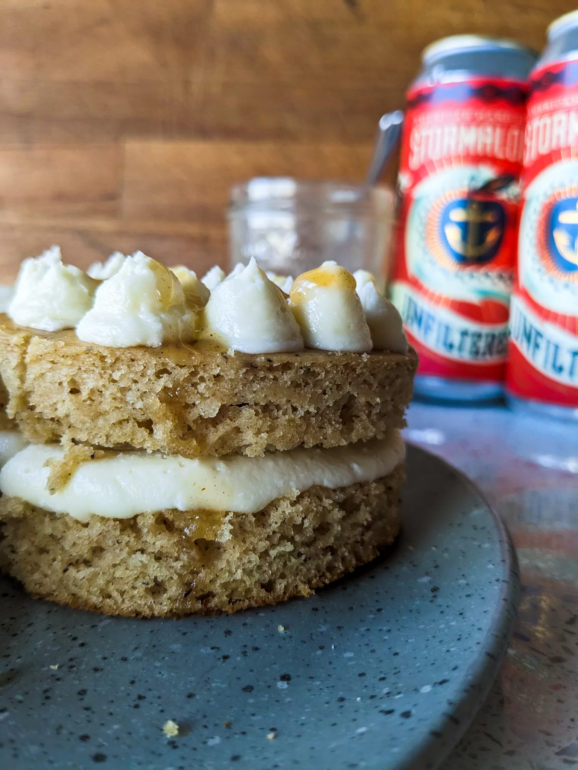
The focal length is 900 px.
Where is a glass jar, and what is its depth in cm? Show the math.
Location: (311, 225)
Endpoints: (229, 222), (391, 228)
Apparent size = √((391 − 229)² + (228 − 222)²) = 162 px
True size ≈ 7.0 cm
Depth = focal length × true size / apparent size = 900 × 7.0 / 162 = 38.9 cm
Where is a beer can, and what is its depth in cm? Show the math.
Location: (461, 213)
Endpoints: (449, 398), (471, 38)
Apparent size = √((471 − 449)² + (398 − 38)²) = 361 px
True size ≈ 15.1 cm
Depth = focal length × true size / apparent size = 900 × 15.1 / 361 = 37.6 cm
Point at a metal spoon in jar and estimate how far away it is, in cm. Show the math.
Location: (384, 144)
Endpoints: (368, 186), (397, 109)
Apparent size = √((397 − 368)² + (186 − 109)²) = 82 px
True size ≈ 3.6 cm
Depth = focal length × true size / apparent size = 900 × 3.6 / 82 = 39.5 cm
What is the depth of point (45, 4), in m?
0.39
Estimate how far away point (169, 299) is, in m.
0.23
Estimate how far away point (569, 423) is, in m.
0.37
